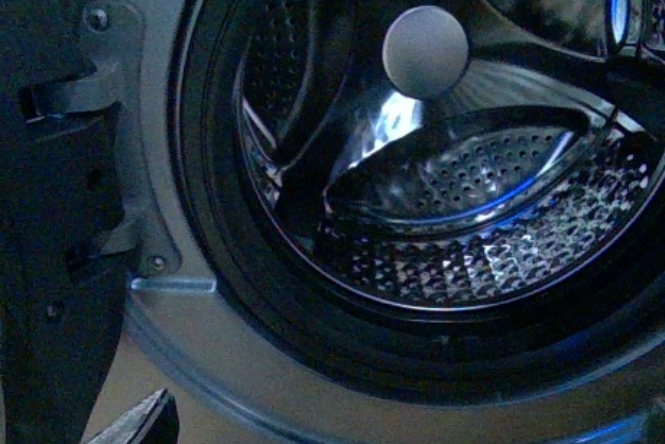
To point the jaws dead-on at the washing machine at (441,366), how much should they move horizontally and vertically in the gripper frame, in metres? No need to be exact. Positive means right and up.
(0.06, -0.22)
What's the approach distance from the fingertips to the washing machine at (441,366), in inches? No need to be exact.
12
